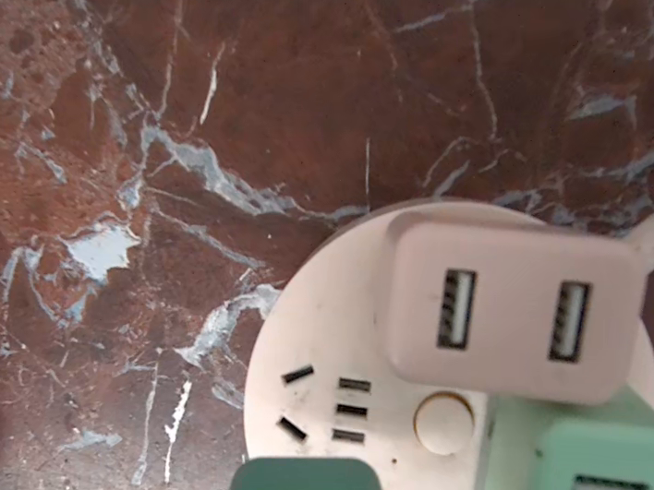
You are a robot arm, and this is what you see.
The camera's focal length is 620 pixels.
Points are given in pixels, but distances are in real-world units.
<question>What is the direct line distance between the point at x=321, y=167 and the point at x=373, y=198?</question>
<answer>Approximately 16 mm</answer>
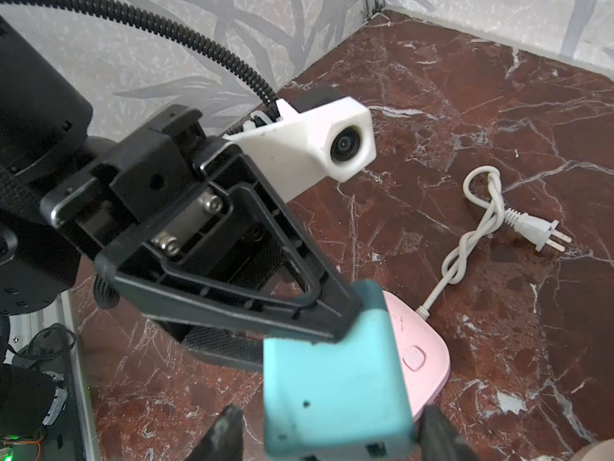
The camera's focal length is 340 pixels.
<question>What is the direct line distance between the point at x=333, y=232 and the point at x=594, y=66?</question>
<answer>Approximately 413 mm</answer>
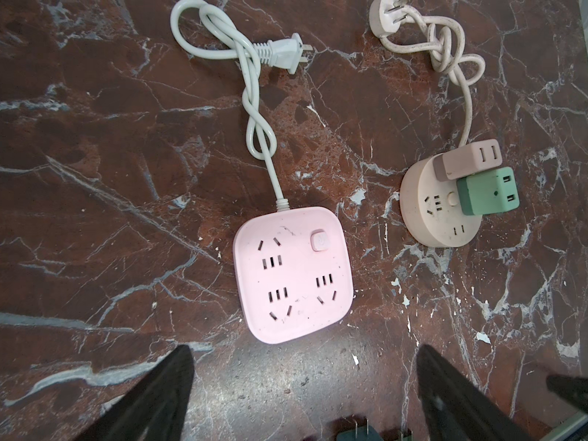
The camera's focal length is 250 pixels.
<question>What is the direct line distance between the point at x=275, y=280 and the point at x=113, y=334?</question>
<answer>Approximately 125 mm</answer>
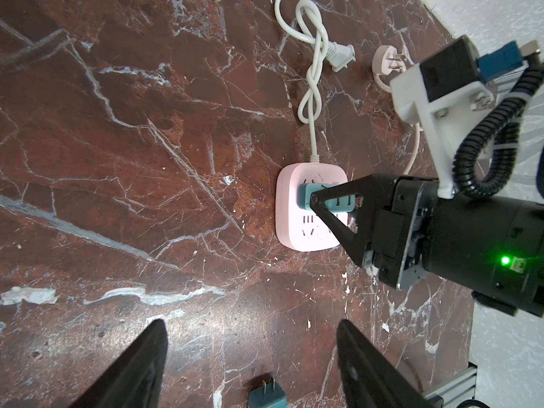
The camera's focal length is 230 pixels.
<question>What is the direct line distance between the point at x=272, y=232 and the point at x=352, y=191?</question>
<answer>Approximately 121 mm</answer>
